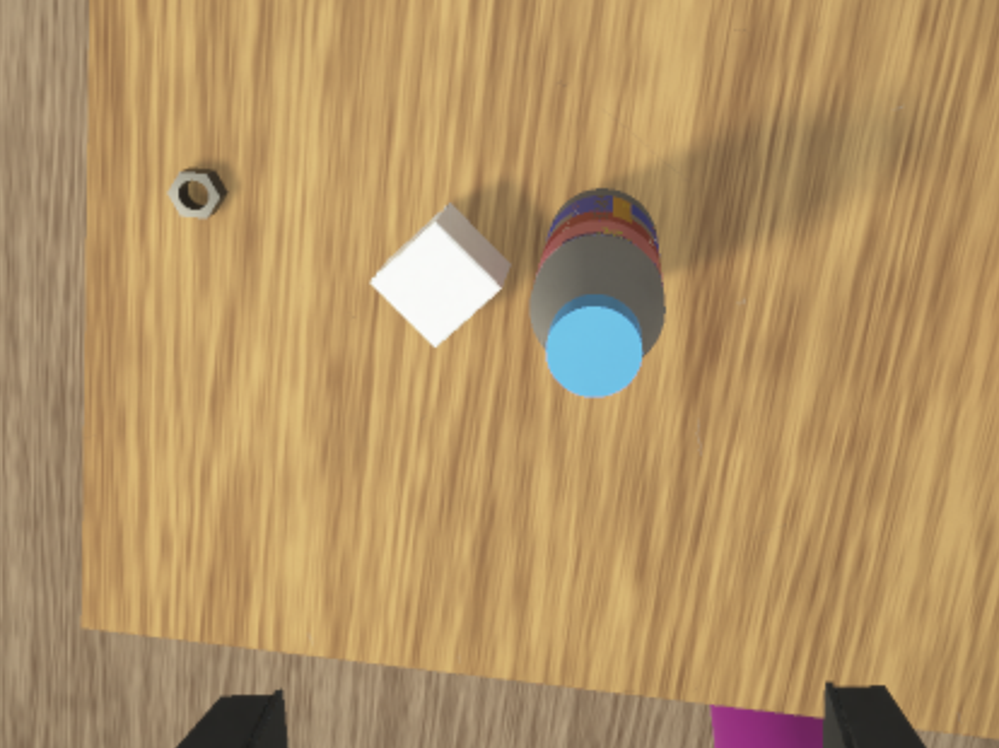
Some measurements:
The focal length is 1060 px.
<question>Is the cube left or right of the robot hand?</question>
<answer>left</answer>
<question>If the end effector should aim straight at the nut, what in-plane move is needed? I need it in centimetres.</question>
<answer>left: 17.6 centimetres and up: 2.1 centimetres</answer>
<question>left or right for pixel [850, 1]</question>
<answer>right</answer>
<question>Give me the in-plane correction for aiming the gripper at the bottle. I need it in centimetres.</question>
<answer>right: 0.3 centimetres and up: 1.1 centimetres</answer>
<question>Please say if pixel [305, 90] is on the left or right of the tool.</question>
<answer>left</answer>
<question>Can you tell how far the bottle is from the camera? I need it in centimetres.</question>
<answer>34.1 centimetres</answer>
<question>Quick one: fingertip distance to pixel [587, 599]? I need it in centimetres.</question>
<answer>36.8 centimetres</answer>
